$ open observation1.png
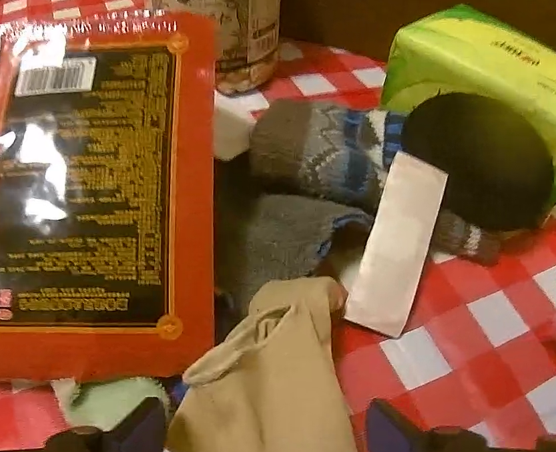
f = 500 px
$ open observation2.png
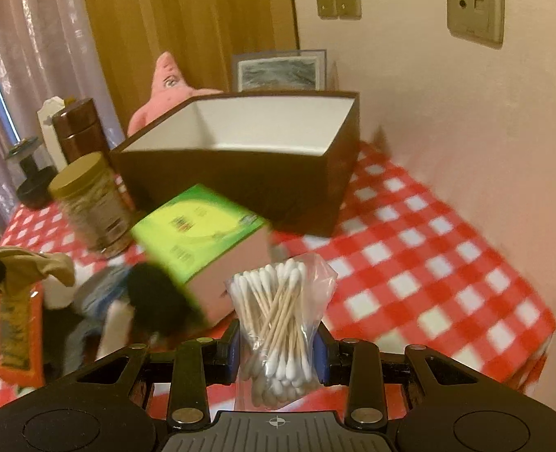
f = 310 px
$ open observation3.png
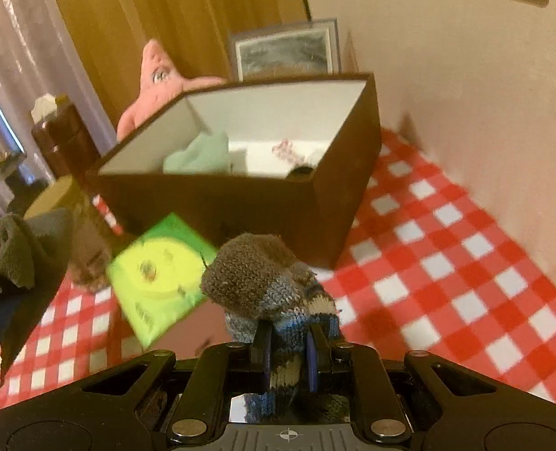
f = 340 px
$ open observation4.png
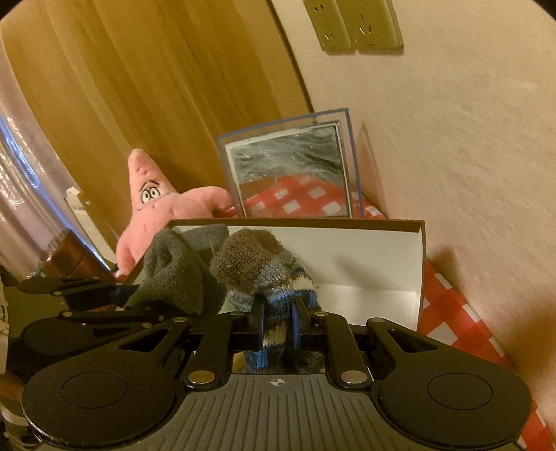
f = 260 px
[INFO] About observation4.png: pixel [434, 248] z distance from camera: 28.5 cm
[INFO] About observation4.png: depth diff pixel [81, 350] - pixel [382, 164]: -23.2 cm
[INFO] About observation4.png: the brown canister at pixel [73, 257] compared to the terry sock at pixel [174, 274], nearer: The terry sock
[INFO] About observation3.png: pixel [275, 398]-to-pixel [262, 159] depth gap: 40.8 cm
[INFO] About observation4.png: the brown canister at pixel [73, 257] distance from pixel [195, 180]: 29.4 cm
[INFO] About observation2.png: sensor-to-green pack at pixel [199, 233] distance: 28.4 cm
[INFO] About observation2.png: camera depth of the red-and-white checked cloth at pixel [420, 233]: 36.5 cm
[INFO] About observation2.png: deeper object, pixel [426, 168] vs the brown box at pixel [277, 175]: Pixel [426, 168]
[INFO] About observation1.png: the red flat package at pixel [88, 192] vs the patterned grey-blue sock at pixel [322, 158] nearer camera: The red flat package
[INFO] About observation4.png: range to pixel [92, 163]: 41.0 cm
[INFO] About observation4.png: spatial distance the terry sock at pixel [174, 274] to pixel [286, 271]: 9.0 cm
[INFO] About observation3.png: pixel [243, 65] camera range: 60.6 cm
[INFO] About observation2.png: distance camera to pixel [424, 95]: 38.5 cm
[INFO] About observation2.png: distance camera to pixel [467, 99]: 30.8 cm
